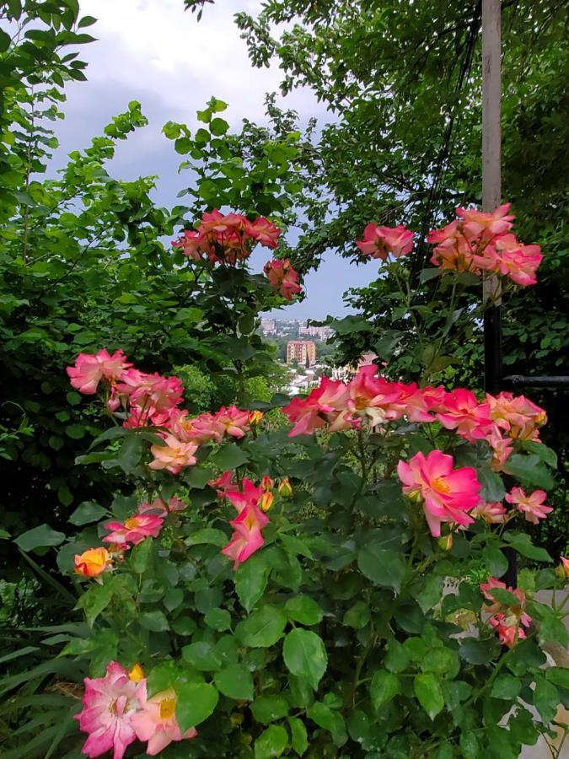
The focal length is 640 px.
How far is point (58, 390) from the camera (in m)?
1.437
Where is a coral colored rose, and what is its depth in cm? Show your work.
Pixel: (440, 488)
Edge pixels: (410, 460), (473, 519)
Span in pixels = √((473 − 410)² + (519 − 460)²) = 86 px
Actual span ≈ 8.2 cm
Distance from the camera = focal length × actual span ÷ span in pixels = 640 × 8.2 ÷ 86 = 61.0 cm
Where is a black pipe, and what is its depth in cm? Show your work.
Pixel: (492, 350)
Edge pixels: (492, 306), (492, 395)
Span in pixels = 395 − 306 = 89 px
Actual span ≈ 15.5 cm
Distance from the camera = focal length × actual span ÷ span in pixels = 640 × 15.5 ÷ 89 = 111.5 cm
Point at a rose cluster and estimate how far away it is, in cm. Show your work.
Pixel: (435, 466)
Edge pixels: (293, 398), (544, 494)
Span in pixels = √((544 − 293)² + (494 − 398)²) = 269 px
Actual span ≈ 27.7 cm
Distance from the camera = focal length × actual span ÷ span in pixels = 640 × 27.7 ÷ 269 = 65.9 cm
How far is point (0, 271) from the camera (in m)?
1.292
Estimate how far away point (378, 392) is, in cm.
64.7
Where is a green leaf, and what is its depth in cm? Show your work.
Pixel: (305, 655)
Edge pixels: (293, 630), (317, 686)
Span in pixels = √((317 − 293)² + (686 − 630)²) = 61 px
Actual span ≈ 5.4 cm
Distance from the camera = focal length × actual span ÷ span in pixels = 640 × 5.4 ÷ 61 = 56.7 cm
